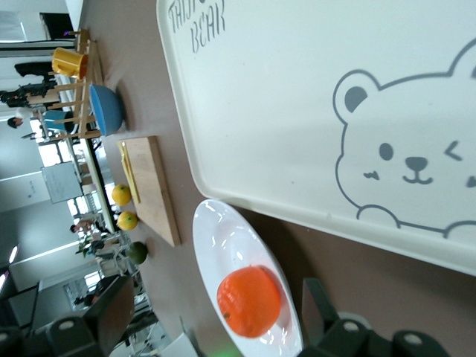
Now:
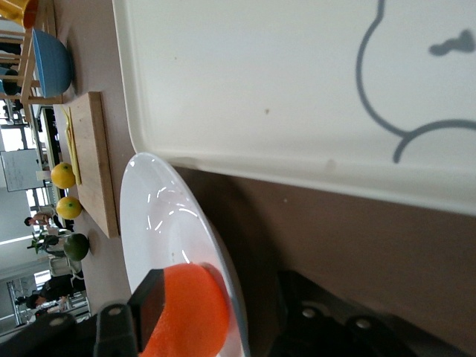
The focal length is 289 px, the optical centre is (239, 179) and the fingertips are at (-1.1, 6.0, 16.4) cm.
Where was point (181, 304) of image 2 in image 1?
[252, 291]
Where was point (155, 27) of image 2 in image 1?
[209, 110]
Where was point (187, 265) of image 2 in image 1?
[250, 268]
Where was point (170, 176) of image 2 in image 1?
[234, 215]
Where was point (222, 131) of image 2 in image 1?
[265, 188]
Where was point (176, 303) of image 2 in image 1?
[248, 291]
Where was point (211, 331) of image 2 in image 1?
[271, 306]
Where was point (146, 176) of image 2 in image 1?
[214, 212]
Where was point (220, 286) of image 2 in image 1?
[272, 279]
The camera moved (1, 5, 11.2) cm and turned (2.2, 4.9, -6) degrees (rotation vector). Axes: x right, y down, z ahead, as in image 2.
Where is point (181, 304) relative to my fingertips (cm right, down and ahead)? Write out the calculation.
In image 1: (252, 291)
Lens distortion: small
With the camera's turn undone = (252, 291) rotated by (-2.2, -4.9, 6) degrees = (215, 304)
Parallax in x = 215 - 181 = 34 px
Pixels from centre = 215 - 239 = -24 px
Depth = (focal length * move right - pixels from centre * move ahead) / parallax = (289 * 1 - (-24) * 11.2) / 34 = (289 - (-268.8)) / 34 = 557.8 / 34 = 16.4 cm
Right of the camera = (x - centre x) * depth / focal length = (181 - 239) * 16.4 / 289 = -3.3 cm
Down from the camera = (y - centre y) * depth / focal length = (304 - 179) * 16.4 / 289 = 7.1 cm
From the fingertips = (right, down, depth) - fingertips = (-3.3, 7.1, 16.4) - (-1.1, 6.0, 16.4) = (-2.2, 1.1, 0.0) cm
Between the fingers? maybe
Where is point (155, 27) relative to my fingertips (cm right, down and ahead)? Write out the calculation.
In image 1: (209, 110)
Lens distortion: small
With the camera's turn undone = (209, 110) rotated by (-2.2, -4.9, 6) degrees = (191, 117)
Parallax in y = 117 - 27 = 90 px
Pixels from centre = 117 - 179 = -62 px
Depth = (focal length * move down - pixels from centre * move ahead) / parallax = (289 * 5 - (-62) * 11.2) / 90 = (1445 - (-694.4)) / 90 = 2139.4 / 90 = 23.8 cm
Right of the camera ~ -7.0 cm
Down from the camera ~ -12.8 cm
From the fingertips = (right, down, depth) - fingertips = (-7.0, -12.8, 23.8) - (-1.1, 6.0, 16.4) = (-5.9, -18.8, 7.4) cm
Between the fingers? no
